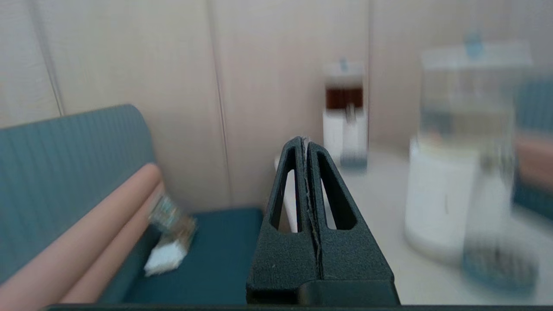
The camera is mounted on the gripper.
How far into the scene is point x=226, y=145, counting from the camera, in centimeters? 158.2 centimeters
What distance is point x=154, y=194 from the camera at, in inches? 51.2 inches
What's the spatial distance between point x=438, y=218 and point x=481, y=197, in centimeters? 9.3 centimeters
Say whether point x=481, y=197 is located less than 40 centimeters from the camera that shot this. no
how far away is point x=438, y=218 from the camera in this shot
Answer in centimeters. 62.0 centimeters
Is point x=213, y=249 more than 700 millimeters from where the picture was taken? yes
